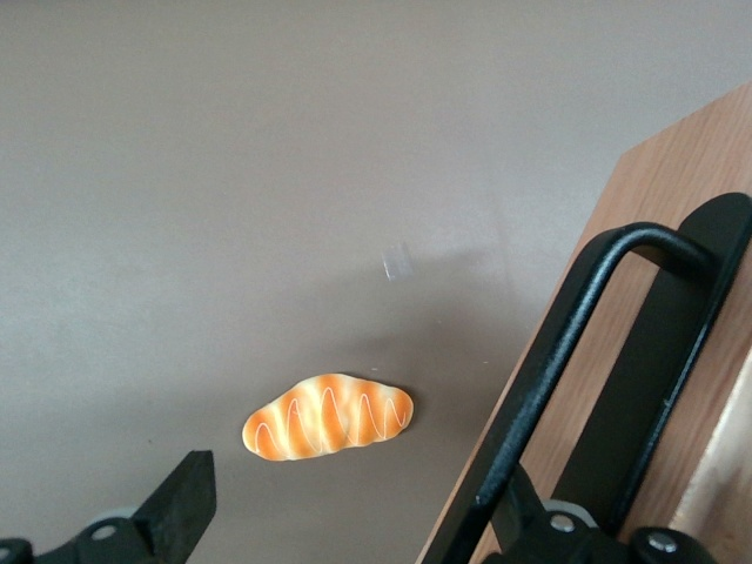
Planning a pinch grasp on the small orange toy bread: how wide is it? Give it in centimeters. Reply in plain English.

Approximately 6.1 cm.

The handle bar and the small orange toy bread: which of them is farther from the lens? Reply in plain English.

The small orange toy bread is further.

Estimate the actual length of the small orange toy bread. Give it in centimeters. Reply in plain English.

around 13.7 cm

